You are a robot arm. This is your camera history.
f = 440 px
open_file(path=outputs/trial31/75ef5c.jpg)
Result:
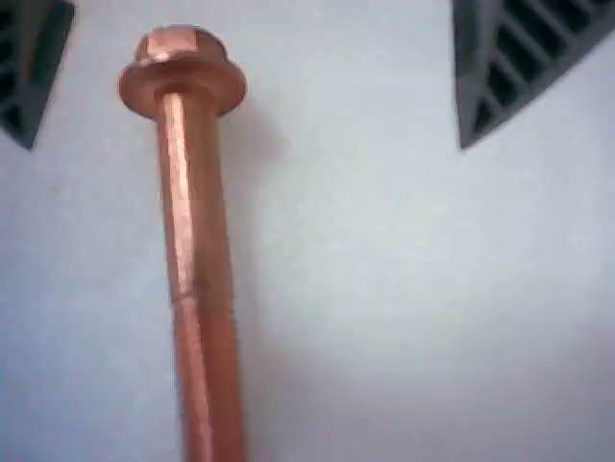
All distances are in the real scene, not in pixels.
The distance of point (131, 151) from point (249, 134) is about 0.04 m.
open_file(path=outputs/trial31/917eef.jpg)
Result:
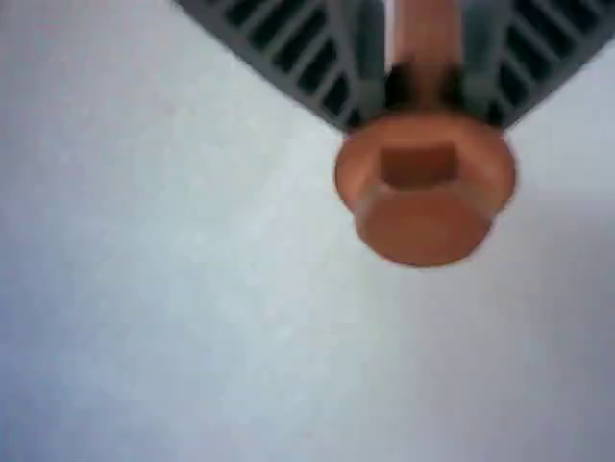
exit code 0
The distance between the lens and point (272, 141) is 0.13 m.
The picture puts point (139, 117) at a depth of 0.12 m.
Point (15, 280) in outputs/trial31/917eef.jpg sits 0.15 m from the camera.
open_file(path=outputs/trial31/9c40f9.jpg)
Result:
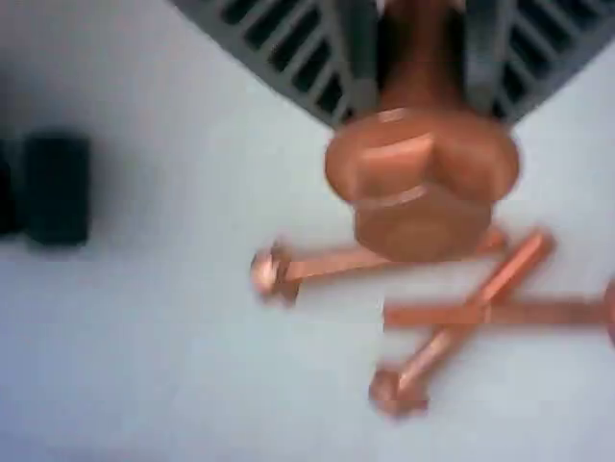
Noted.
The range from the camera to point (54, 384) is 0.23 m.
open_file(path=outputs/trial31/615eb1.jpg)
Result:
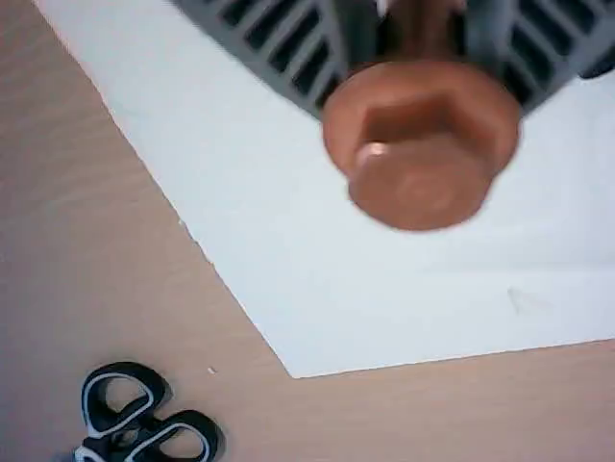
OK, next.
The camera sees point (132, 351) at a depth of 0.26 m.
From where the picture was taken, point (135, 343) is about 0.26 m away.
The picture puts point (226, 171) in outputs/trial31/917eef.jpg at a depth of 0.13 m.
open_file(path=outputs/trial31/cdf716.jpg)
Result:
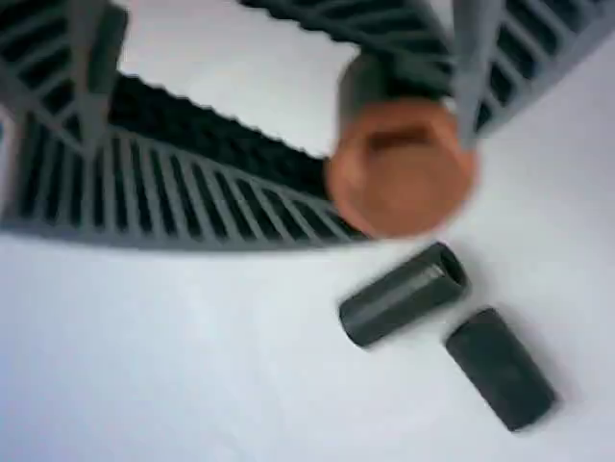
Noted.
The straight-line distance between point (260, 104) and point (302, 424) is 0.19 m.
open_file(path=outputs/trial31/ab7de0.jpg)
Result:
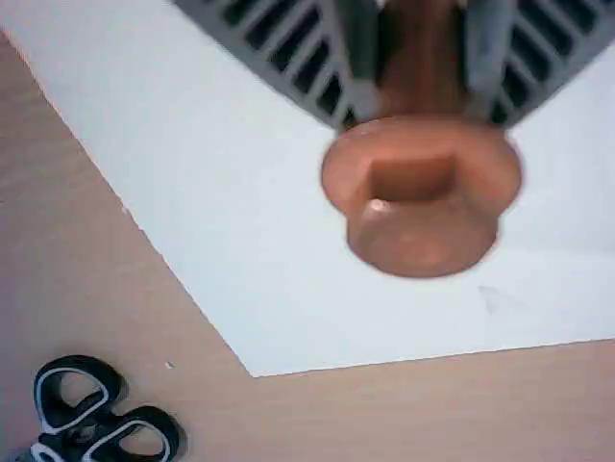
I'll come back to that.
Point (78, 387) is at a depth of 0.21 m.
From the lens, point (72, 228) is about 0.23 m away.
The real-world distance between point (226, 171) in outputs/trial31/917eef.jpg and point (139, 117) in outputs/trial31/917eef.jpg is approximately 0.03 m.
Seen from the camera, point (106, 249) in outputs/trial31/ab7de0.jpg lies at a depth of 0.23 m.
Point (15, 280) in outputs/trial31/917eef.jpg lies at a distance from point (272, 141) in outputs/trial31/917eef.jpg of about 0.10 m.
